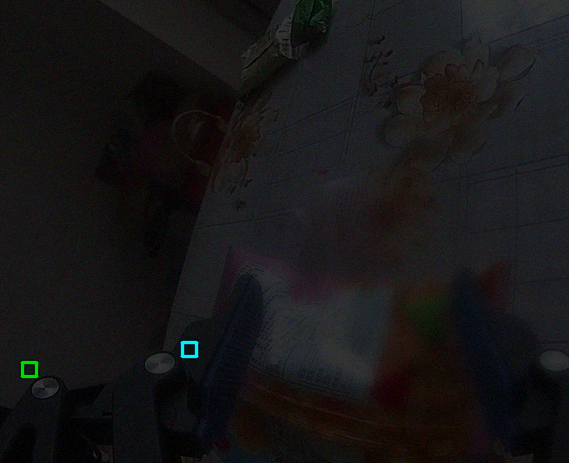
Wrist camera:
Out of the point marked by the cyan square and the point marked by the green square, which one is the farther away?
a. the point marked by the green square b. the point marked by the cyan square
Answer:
a. the point marked by the green square
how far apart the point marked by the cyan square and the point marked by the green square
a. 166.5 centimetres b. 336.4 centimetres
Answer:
a. 166.5 centimetres
